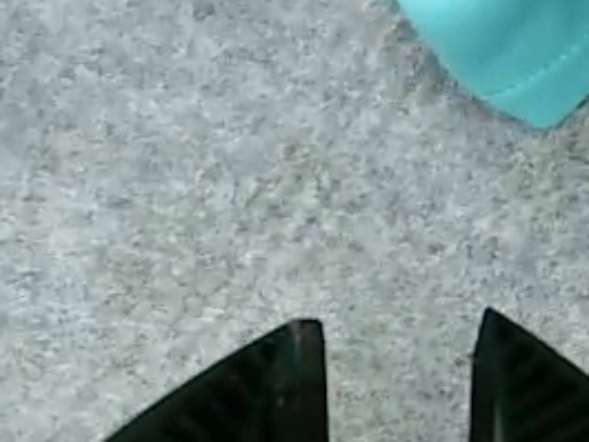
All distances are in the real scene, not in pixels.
straight-line distance point (570, 329) to point (1, 314)	12.8 centimeters
distance between point (87, 58) and point (47, 358)	7.2 centimeters
estimated 3D distance, point (174, 181) to point (252, 272)	2.7 centimeters
point (130, 318) depth from viewpoint	23.1 centimeters
point (174, 181) depth estimate	21.7 centimeters
